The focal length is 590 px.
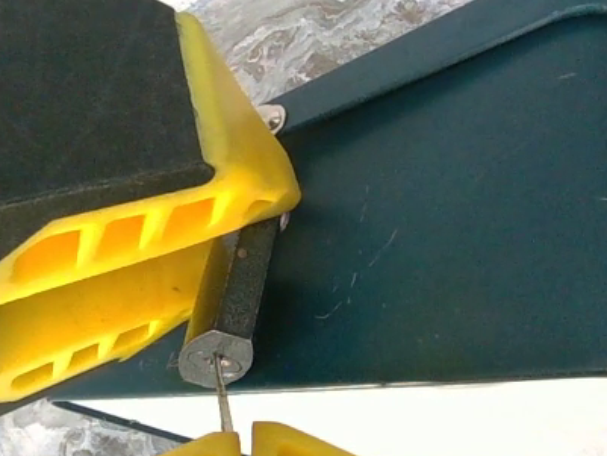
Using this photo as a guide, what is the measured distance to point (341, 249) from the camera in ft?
0.39

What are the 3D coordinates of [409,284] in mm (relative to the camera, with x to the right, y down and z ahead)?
(18, 10, 106)

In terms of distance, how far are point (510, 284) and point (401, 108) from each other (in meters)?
0.05

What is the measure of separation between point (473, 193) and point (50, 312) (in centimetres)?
8.3

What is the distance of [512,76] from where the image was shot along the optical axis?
114 millimetres

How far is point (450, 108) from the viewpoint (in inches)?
4.70

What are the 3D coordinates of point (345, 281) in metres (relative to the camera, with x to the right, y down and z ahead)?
(0.008, 0.010, 0.116)

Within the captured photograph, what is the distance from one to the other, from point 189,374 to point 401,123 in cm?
6.7

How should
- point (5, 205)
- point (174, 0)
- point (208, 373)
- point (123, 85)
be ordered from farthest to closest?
point (174, 0) > point (208, 373) > point (123, 85) > point (5, 205)

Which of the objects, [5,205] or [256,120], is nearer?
[5,205]

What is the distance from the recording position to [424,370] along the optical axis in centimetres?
9.5

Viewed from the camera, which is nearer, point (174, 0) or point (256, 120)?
point (256, 120)

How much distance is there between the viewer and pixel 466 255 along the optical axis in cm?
10.2

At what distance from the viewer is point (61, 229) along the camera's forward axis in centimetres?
7.6

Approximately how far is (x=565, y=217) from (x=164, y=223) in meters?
0.06

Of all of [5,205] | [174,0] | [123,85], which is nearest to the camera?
[5,205]

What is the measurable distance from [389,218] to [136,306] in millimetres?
56

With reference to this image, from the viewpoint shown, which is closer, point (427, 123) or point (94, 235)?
point (94, 235)

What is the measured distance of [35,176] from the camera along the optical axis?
0.227ft

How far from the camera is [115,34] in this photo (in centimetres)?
9.1

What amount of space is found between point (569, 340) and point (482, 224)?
0.03 meters

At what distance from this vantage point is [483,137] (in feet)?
0.36

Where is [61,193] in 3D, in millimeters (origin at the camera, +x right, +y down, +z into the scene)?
(-30, -4, 70)
